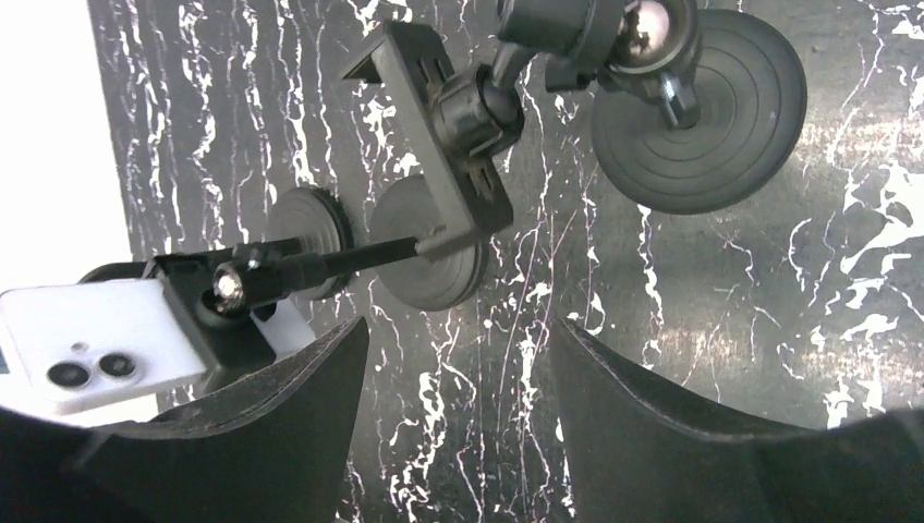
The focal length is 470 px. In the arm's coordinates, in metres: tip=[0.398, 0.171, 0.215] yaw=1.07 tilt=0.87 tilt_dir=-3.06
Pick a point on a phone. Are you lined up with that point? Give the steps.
Phone: pixel (97, 349)
Spot straight below the gripper: (623, 256)
Error right in the picture ~ -0.172 m
Error up in the picture ~ -0.030 m
Picture right, in the arm's axes = (cos(yaw), sin(yaw)) = (cos(1.07), sin(1.07)) = (0.480, 0.877)
Picture up, in the arm's axes = (-sin(yaw), cos(yaw)) = (-0.877, 0.480)
Move = error right * picture right + error up * picture up = -0.172 * (0.480, 0.877) + (-0.030) * (-0.877, 0.480) = (-0.056, -0.165) m
Goal = tip + move = (0.398, 0.171) + (-0.056, -0.165) = (0.342, 0.006) m
Length of the move = sqrt((-0.056)**2 + (-0.165)**2) = 0.174 m
Lined up (within 0.02 m)? 0.174 >= 0.02, so no
